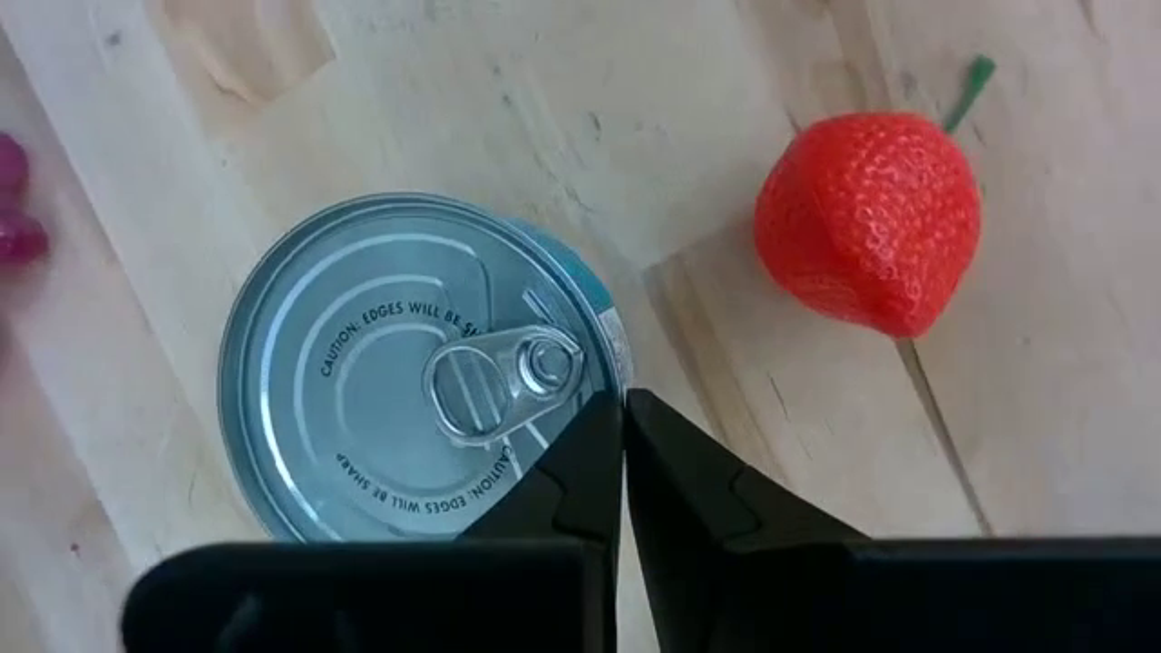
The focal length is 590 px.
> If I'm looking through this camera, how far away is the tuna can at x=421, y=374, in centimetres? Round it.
11 cm.
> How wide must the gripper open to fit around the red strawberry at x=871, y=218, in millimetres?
36 mm.
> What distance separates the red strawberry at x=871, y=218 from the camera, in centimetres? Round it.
9 cm.
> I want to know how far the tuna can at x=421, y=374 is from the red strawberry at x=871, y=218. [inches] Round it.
3 in.
